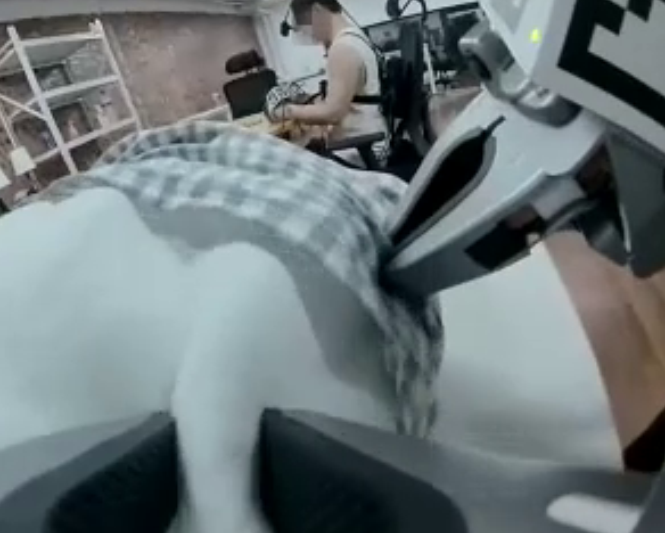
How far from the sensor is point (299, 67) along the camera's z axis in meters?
5.749

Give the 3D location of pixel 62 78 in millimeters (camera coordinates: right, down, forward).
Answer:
(-2457, -1862, 2336)

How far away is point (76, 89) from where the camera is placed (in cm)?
200.2

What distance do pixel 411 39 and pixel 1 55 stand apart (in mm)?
2808

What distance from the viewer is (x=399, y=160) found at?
1.576 metres

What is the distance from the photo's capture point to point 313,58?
18.552 ft

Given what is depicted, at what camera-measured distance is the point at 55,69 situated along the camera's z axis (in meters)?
2.245

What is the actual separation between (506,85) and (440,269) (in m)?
0.092

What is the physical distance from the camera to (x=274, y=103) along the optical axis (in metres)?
1.481

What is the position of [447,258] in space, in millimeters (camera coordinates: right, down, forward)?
(56, -4, 175)

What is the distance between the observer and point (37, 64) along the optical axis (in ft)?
6.492

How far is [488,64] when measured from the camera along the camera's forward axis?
0.155 metres

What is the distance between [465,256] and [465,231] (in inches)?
0.57

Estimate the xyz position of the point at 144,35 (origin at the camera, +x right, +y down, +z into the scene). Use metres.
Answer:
(-2.183, -3.008, 3.393)

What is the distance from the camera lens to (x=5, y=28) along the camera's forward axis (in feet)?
5.542
